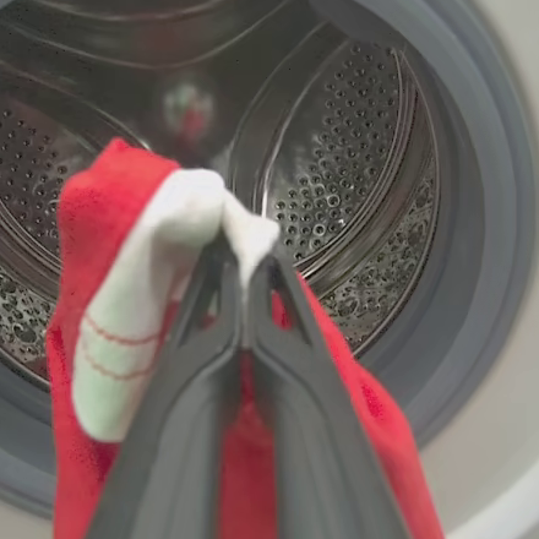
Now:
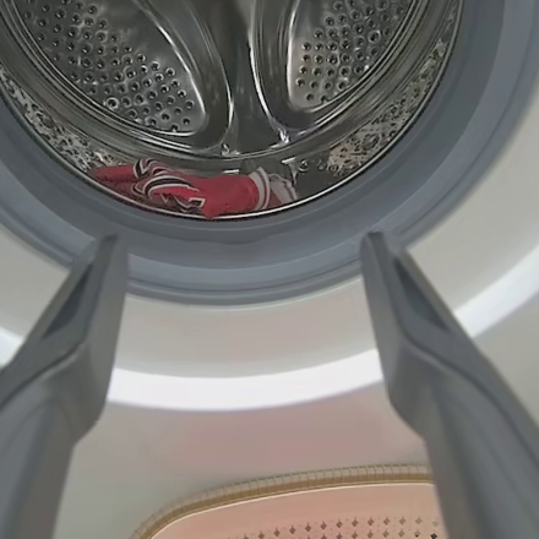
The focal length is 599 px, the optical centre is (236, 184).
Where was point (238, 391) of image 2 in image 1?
out of view
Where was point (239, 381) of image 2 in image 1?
out of view
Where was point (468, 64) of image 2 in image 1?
[449, 276]
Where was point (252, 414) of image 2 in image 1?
out of view
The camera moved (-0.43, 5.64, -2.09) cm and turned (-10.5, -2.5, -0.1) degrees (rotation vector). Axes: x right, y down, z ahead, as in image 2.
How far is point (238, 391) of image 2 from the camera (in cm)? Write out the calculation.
Same point in image 1: out of view, so can't triangulate
Depth by eye ≈ 39.7 cm
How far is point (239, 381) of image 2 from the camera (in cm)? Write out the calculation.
Same point in image 1: out of view, so can't triangulate
Depth by eye ≈ 39.6 cm
